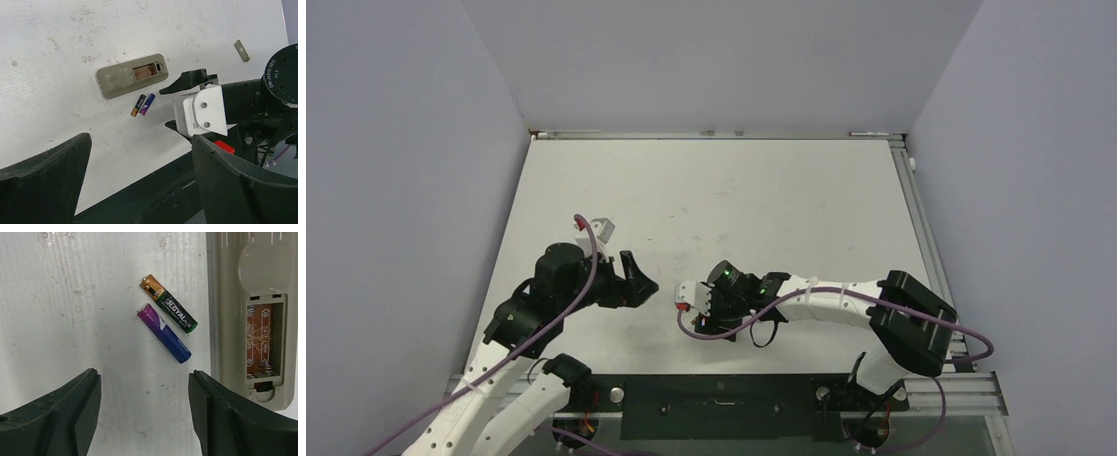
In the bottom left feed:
teleop check: sideways distance from claw to the remote control seen at <255, 293> in metres?
right 0.061 m
Give the along-axis distance from the fingertip plane to the remote control seen at <255, 293>. In metres, please.
0.028 m
